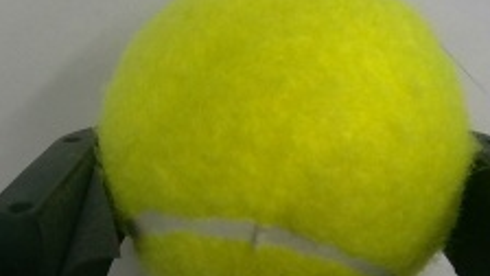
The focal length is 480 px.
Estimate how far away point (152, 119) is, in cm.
6.4
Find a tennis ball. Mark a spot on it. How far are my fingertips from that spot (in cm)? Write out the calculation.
Where the fingertips would meet: pixel (274, 168), depth ≈ 10.8 cm
Tennis ball: pixel (287, 150), depth ≈ 5.8 cm
Ahead = object depth − fingertip depth = 5.8 − 10.8 = -5.0 cm
Right of the fingertips ≈ -0.1 cm
Down from the fingertips ≈ 0.0 cm
Total distance = √(ahead² + right² + down²) = √((-5.0)² + (-0.1)² + 0.0²) = 5.0 cm
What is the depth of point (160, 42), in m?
0.07
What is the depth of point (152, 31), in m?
0.07
